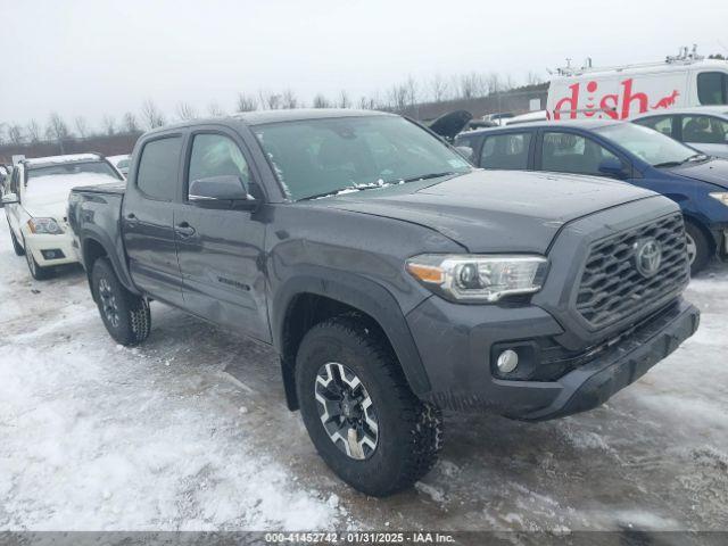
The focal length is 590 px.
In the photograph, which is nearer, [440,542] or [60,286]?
[440,542]

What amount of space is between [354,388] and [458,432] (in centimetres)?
101

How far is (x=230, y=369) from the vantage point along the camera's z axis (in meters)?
4.75

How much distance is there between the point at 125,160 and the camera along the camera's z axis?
433 inches

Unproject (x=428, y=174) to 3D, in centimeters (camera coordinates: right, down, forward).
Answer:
(40, -62, 373)

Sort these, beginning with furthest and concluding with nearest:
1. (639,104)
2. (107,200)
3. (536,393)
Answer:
1. (639,104)
2. (107,200)
3. (536,393)

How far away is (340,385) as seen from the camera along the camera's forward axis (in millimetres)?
2941

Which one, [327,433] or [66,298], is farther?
[66,298]

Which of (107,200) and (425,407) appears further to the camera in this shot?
(107,200)

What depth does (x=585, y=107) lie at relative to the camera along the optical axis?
12875 millimetres

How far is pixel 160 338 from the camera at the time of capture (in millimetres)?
5664

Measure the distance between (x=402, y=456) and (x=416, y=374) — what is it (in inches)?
17.6

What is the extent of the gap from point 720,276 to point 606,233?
422cm

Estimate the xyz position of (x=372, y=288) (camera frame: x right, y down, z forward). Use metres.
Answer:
(0.04, 0.07, 2.58)

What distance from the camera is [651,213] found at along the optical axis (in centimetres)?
282

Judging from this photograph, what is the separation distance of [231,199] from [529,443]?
84.2 inches

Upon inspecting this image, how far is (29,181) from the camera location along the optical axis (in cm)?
938

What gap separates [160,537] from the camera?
2.84m

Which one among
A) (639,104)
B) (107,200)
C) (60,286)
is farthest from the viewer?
(639,104)

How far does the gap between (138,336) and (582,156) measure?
16.1 feet

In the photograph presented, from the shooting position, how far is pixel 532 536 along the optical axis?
8.61ft

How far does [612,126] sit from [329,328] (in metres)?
5.19

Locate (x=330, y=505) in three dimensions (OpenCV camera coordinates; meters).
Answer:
(-0.17, 1.15, 2.93)
